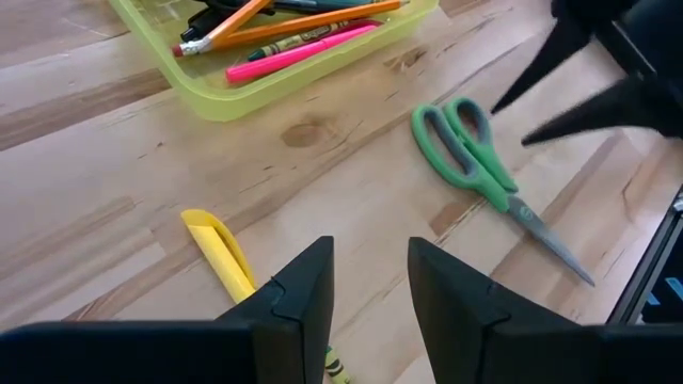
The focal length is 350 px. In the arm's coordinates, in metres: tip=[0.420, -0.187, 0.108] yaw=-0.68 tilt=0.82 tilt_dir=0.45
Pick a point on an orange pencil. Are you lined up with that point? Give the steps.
Orange pencil: at (245, 36)
Spot straight below the gripper: (288, 289)
Gap right in the image ≈ -0.043 m
Gap up in the image ≈ 0.160 m
Image right, in the arm's axes = (cos(yaw), sin(yaw)) = (cos(-0.68), sin(-0.68)) = (0.778, -0.629)
Image up, in the arm's axes = (-sin(yaw), cos(yaw)) = (0.629, 0.778)
Move = gap right × image right + gap up × image up = -0.043 × (0.778, -0.629) + 0.160 × (0.629, 0.778) = (0.067, 0.152) m
New position = tip + move = (0.420, -0.187) + (0.067, 0.152) = (0.487, -0.035) m
Distance to move = √(0.067² + 0.152²) = 0.166 m
Lined up (within 0.02 m)? 0.166 ≥ 0.02, so no
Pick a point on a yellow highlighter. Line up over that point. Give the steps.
Yellow highlighter: at (211, 235)
Spot straight below the gripper: (288, 289)
Gap right in the image ≈ -0.045 m
Gap up in the image ≈ 0.025 m
Image right, in the arm's axes = (cos(yaw), sin(yaw)) = (cos(-0.68), sin(-0.68)) = (0.778, -0.629)
Image up, in the arm's axes = (-sin(yaw), cos(yaw)) = (0.629, 0.778)
Move = gap right × image right + gap up × image up = -0.045 × (0.778, -0.629) + 0.025 × (0.629, 0.778) = (-0.019, 0.048) m
New position = tip + move = (0.420, -0.187) + (-0.019, 0.048) = (0.401, -0.139) m
Distance to move = √((-0.019)² + 0.048²) = 0.052 m
Lined up to begin with (within 0.02 m)? 0.052 ≥ 0.02, so no
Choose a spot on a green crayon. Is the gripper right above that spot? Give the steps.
Green crayon: at (297, 41)
Spot straight below the gripper: (288, 289)
Gap right in the image ≈ -0.008 m (measured parallel to the ground, though from here the point appears right of the landing spot)
Gap up in the image ≈ 0.169 m
Image right, in the arm's axes = (cos(yaw), sin(yaw)) = (cos(-0.68), sin(-0.68)) = (0.778, -0.629)
Image up, in the arm's axes = (-sin(yaw), cos(yaw)) = (0.629, 0.778)
Move = gap right × image right + gap up × image up = -0.008 × (0.778, -0.629) + 0.169 × (0.629, 0.778) = (0.100, 0.137) m
New position = tip + move = (0.420, -0.187) + (0.100, 0.137) = (0.520, -0.050) m
Distance to move = √(0.100² + 0.137²) = 0.170 m
Lined up (within 0.02 m)? 0.170 ≥ 0.02, so no
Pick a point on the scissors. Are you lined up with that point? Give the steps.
Scissors: at (482, 176)
Spot straight below the gripper: (288, 289)
Gap right in the image ≈ 0.141 m
Gap up in the image ≈ 0.088 m
Image right, in the arm's axes = (cos(yaw), sin(yaw)) = (cos(-0.68), sin(-0.68)) = (0.778, -0.629)
Image up, in the arm's axes = (-sin(yaw), cos(yaw)) = (0.629, 0.778)
Move = gap right × image right + gap up × image up = 0.141 × (0.778, -0.629) + 0.088 × (0.629, 0.778) = (0.165, -0.020) m
New position = tip + move = (0.420, -0.187) + (0.165, -0.020) = (0.585, -0.207) m
Distance to move = √(0.165² + (-0.020)²) = 0.166 m
Lined up (within 0.02 m)? 0.166 ≥ 0.02, so no
